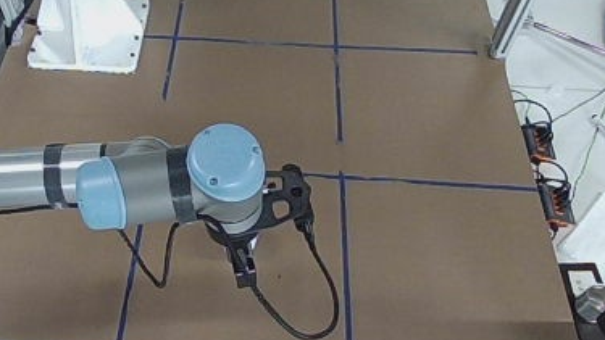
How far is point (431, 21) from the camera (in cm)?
151.7
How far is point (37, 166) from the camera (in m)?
0.723
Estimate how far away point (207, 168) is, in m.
0.581
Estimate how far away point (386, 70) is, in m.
1.421
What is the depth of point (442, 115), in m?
1.342
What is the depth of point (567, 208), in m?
1.285
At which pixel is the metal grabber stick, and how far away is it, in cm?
(575, 41), 163.0 cm
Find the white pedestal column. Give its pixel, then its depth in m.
(83, 21), 1.371 m
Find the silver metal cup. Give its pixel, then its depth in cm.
(594, 300), 110.0 cm
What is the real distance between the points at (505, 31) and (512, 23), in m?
0.032
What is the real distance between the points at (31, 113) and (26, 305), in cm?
47.5
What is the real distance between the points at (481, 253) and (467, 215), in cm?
8.9
